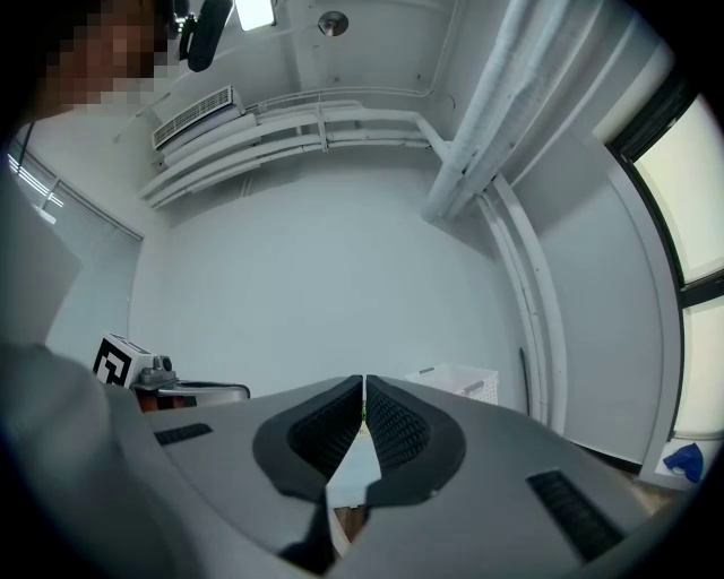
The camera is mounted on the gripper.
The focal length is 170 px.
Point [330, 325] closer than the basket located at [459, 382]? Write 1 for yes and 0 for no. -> 0
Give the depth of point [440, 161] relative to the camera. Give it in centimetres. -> ~156.0 centimetres
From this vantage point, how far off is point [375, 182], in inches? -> ~56.7 inches
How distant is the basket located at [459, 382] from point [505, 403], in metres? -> ~0.844 metres
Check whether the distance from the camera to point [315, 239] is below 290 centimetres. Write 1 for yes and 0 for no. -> 1
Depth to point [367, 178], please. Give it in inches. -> ~57.3 inches
